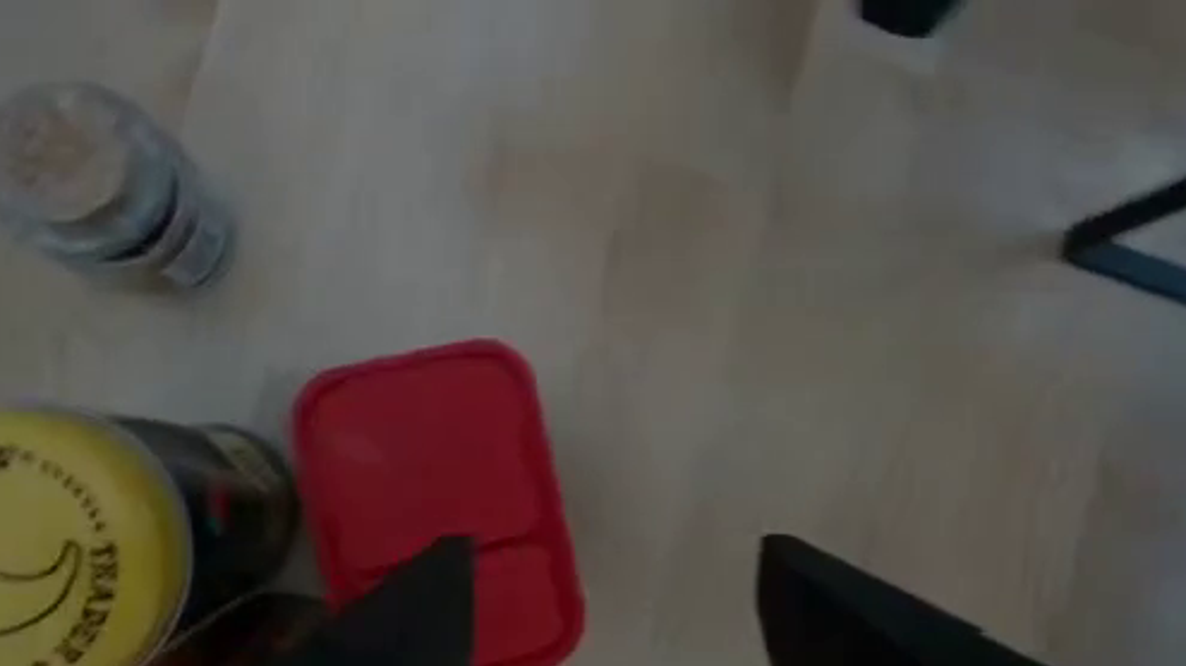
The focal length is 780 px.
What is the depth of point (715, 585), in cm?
23.6
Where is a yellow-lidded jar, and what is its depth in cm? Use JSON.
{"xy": [5, 559], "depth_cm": 11.3}
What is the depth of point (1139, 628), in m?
0.251
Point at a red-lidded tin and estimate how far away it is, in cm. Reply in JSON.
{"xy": [437, 499], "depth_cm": 14.7}
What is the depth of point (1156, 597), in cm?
25.2
